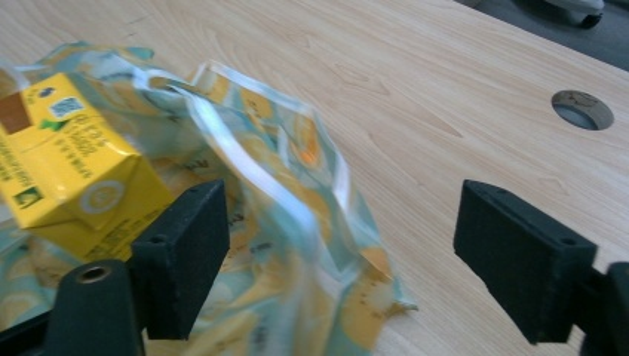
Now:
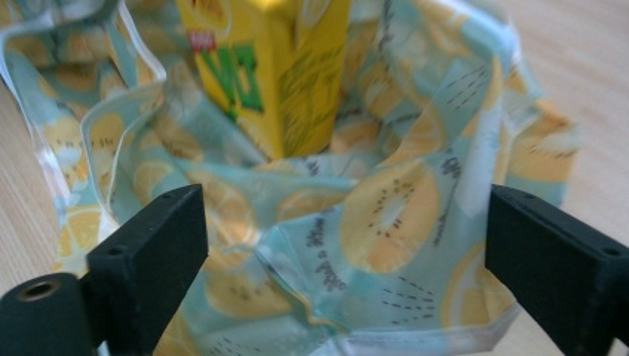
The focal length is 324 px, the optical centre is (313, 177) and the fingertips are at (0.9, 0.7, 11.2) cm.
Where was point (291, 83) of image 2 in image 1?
[111, 249]
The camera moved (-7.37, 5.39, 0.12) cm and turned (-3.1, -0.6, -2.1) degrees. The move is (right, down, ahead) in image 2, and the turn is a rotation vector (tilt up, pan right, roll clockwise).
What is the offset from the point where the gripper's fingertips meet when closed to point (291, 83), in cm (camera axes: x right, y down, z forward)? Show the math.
Same point in image 1: (111, 249)
Lens distortion: small
Corrected for the turn = (111, 249) rotated by (3.1, 0.6, 2.1) degrees = (115, 223)
Disparity in x = 115 - 291 = -176 px
Pixels from centre = 115 - 313 = -198 px
Depth = (focal length × move right - pixels from centre × move ahead) / disparity = (324 × (-7.37) - (-198) × 0.12) / (-176) = (-2387.88 - (-23.76)) / (-176) = -2364.12 / (-176) = 13.4 cm
Right of the camera = (x - centre x) × depth / focal length = (291 - 313) × 13.4 / 324 = -0.9 cm
Down from the camera = (y - centre y) × depth / focal length = (83 - 177) × 13.4 / 324 = -3.9 cm
Offset = (right, down, depth) - fingertips = (-0.9, -3.9, 13.4) - (0.9, 0.7, 11.2) = (-1.8, -4.6, 2.2) cm
Is that point where the fingertips would close? no
